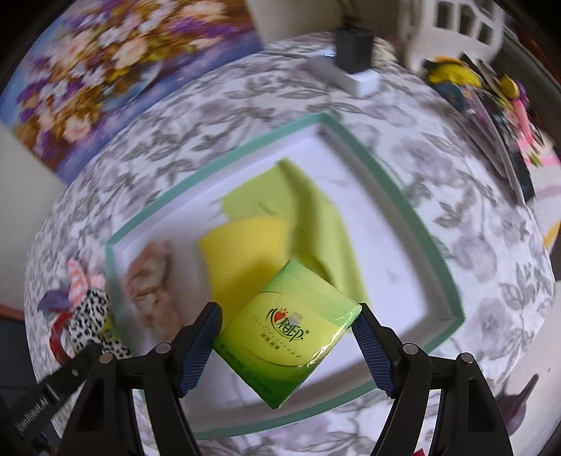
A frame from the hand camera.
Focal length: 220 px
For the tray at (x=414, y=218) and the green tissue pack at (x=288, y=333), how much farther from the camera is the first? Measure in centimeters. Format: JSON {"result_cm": 5.6}
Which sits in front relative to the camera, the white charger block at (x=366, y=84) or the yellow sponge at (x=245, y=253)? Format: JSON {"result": "yellow sponge"}
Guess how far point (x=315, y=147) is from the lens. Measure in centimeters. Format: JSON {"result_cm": 20.9}
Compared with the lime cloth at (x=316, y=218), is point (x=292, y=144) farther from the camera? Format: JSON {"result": true}
